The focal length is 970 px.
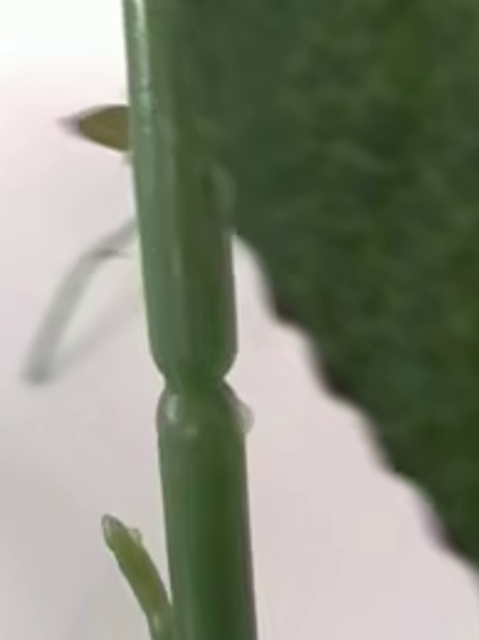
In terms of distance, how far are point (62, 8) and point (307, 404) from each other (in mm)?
349

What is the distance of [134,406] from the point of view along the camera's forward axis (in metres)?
0.543

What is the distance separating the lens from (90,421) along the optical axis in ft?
1.831

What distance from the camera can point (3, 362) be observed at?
2.003ft

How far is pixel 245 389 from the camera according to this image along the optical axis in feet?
1.651

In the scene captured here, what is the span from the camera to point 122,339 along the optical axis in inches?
22.01

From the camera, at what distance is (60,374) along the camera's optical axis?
58.1cm

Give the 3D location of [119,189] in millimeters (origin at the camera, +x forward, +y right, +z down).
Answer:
(589, -73, -80)

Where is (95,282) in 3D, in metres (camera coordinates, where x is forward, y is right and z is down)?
(0.581, -0.087, -0.023)

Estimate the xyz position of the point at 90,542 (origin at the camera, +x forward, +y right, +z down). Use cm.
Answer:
(53.8, -8.2, 12.2)

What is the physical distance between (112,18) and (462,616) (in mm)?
427

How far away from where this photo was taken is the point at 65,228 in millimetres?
608

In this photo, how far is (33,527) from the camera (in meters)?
0.565

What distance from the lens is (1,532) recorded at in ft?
1.896
